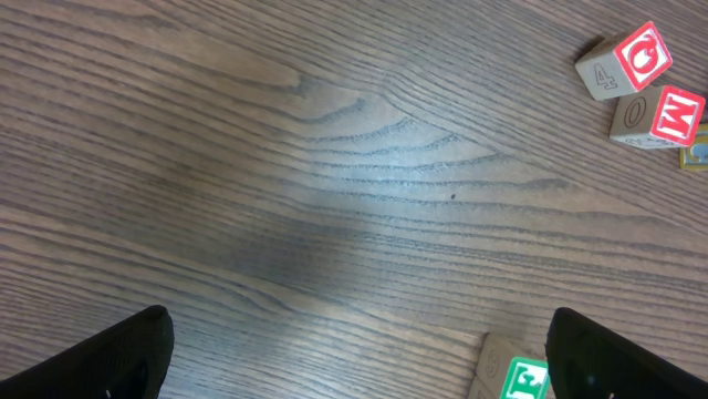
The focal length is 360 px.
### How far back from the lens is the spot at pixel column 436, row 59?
21.8 cm

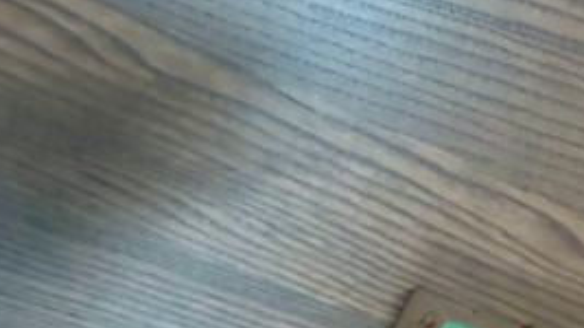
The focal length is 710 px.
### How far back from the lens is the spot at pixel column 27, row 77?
24.4 cm

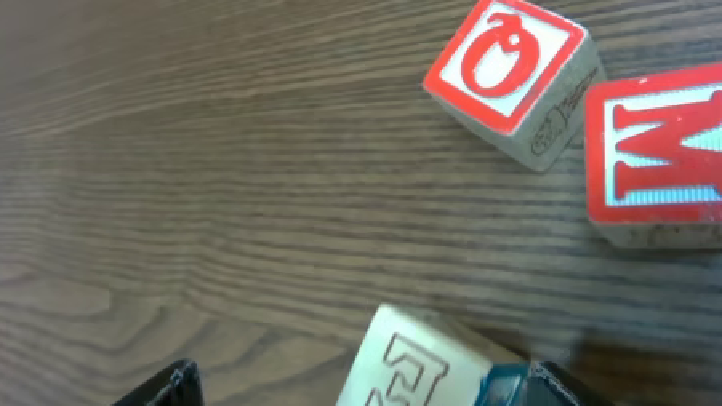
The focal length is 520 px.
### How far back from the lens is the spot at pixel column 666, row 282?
12.1 cm

